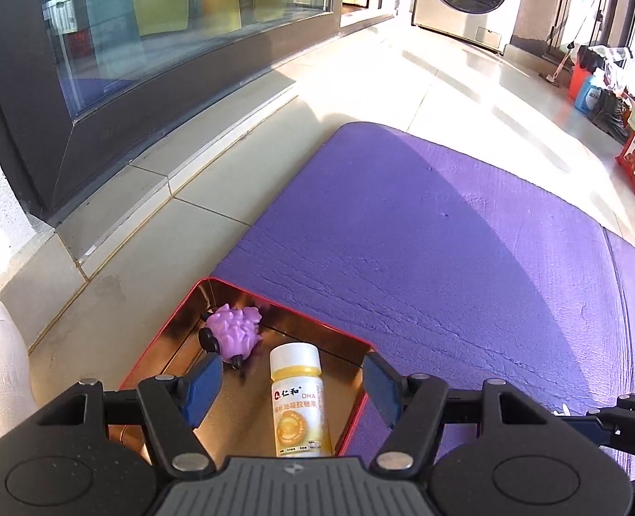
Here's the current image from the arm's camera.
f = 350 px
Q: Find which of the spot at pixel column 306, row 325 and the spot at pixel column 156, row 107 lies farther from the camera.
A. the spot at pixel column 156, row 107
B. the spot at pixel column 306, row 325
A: A. the spot at pixel column 156, row 107
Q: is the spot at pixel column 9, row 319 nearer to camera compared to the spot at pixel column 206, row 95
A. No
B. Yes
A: B. Yes
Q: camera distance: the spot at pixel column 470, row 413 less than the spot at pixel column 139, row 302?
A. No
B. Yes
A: B. Yes
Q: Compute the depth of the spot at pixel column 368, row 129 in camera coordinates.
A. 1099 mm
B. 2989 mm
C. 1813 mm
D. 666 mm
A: D. 666 mm
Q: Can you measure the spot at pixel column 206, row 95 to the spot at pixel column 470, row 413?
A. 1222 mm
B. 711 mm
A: B. 711 mm
